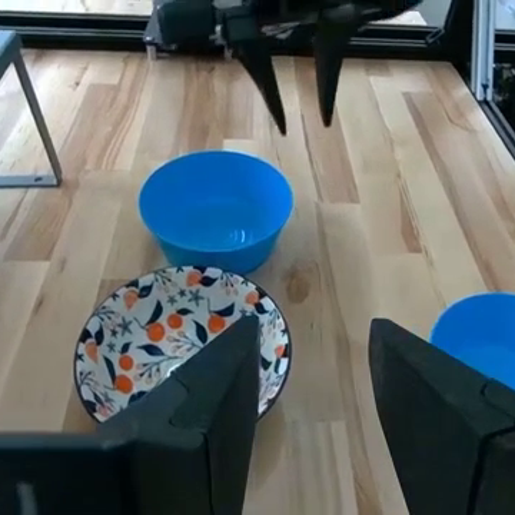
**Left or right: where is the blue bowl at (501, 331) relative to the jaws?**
right

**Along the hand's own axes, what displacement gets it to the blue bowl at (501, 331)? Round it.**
right 0.14 m, down 0.10 m and forward 0.19 m

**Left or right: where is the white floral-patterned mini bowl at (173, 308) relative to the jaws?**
left

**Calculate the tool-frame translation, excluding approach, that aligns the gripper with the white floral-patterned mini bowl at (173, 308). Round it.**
left 0.08 m and down 0.08 m

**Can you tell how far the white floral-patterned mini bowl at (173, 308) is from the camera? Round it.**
0.31 m

